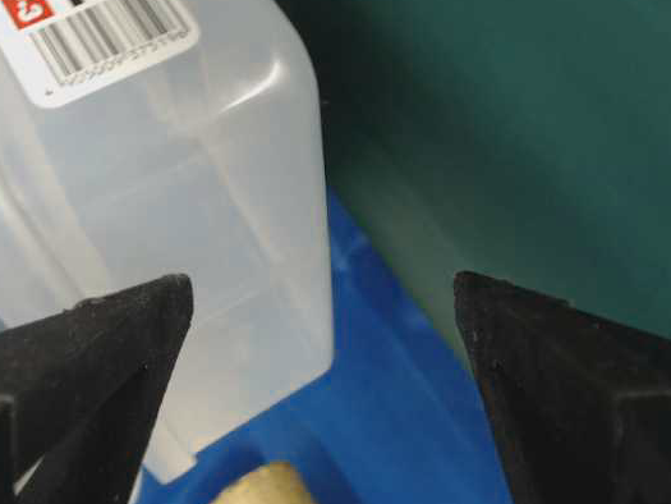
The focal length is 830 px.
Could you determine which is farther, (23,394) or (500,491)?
(500,491)

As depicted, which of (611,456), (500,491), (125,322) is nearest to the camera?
(611,456)

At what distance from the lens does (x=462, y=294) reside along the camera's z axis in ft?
0.490

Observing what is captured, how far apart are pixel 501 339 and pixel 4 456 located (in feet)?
0.240

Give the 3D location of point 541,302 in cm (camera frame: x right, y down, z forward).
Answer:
(3.2, 0.8, 12.8)

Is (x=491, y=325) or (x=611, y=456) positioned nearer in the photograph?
(x=611, y=456)

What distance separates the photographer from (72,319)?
12.0cm

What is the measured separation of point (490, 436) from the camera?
0.382 meters

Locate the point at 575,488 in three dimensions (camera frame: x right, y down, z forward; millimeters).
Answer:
(34, 33, 118)

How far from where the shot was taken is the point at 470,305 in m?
0.143

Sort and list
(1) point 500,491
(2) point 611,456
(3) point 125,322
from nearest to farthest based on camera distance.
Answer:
(2) point 611,456 → (3) point 125,322 → (1) point 500,491

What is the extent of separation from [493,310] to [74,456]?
2.65 inches

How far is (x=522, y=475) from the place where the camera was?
12.2cm

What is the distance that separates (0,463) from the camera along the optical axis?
0.085 m

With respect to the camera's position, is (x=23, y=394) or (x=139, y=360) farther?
(x=139, y=360)

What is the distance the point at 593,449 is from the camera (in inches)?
3.67

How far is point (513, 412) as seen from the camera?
128mm

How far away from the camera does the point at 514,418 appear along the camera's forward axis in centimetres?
12.7

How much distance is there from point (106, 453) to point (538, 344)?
65 mm

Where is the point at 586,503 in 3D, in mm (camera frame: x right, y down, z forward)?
(35, 35, 115)

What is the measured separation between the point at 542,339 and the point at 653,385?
0.81 inches

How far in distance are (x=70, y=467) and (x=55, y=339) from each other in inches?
0.92
